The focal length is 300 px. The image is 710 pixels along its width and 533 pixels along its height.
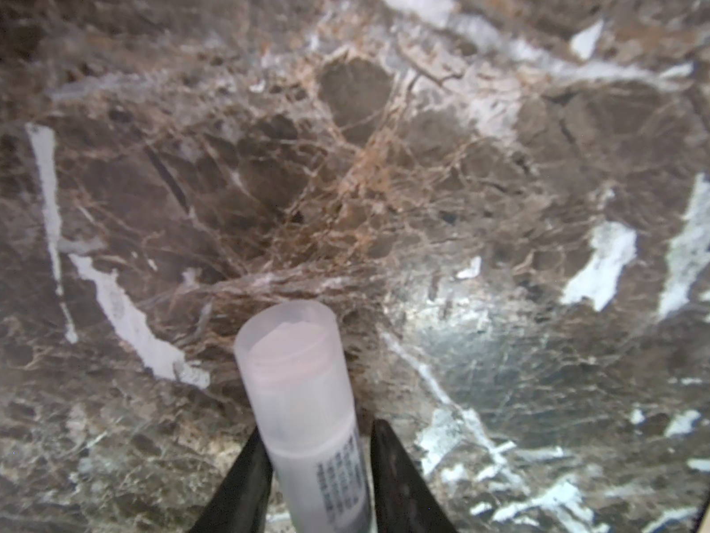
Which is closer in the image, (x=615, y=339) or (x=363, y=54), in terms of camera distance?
(x=363, y=54)

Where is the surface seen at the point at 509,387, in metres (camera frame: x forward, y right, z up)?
(0.100, 0.048, -0.035)

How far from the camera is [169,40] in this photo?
60mm

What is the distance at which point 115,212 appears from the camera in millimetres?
69

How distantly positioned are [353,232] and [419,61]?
0.038m

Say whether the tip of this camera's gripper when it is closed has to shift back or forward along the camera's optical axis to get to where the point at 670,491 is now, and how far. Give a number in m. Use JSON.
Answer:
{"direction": "forward", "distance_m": 0.030}

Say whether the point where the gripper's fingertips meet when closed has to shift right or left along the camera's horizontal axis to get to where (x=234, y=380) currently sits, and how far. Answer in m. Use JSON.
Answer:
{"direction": "left", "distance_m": 0.026}

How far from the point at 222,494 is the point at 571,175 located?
0.107 m

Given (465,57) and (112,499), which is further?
(112,499)

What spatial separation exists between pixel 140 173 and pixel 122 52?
2.4 centimetres

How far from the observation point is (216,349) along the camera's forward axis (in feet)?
0.277

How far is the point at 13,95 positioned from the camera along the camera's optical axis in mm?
59

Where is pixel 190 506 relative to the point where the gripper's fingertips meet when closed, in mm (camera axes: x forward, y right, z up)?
(10, -49, -32)

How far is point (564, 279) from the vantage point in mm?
90

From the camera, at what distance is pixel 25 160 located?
0.063 m

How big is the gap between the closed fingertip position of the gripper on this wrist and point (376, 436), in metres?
0.019

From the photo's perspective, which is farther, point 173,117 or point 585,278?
point 585,278

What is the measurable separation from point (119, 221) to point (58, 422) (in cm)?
7.1

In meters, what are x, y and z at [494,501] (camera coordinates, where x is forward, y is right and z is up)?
(0.117, 0.051, -0.081)

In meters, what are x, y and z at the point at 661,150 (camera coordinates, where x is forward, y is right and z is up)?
(0.081, 0.073, 0.026)

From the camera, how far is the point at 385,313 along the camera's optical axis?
8.7cm

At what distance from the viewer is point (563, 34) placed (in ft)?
0.229

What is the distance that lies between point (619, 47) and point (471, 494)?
130mm

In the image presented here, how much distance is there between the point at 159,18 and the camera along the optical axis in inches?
2.31

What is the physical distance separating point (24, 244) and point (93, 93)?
0.043m
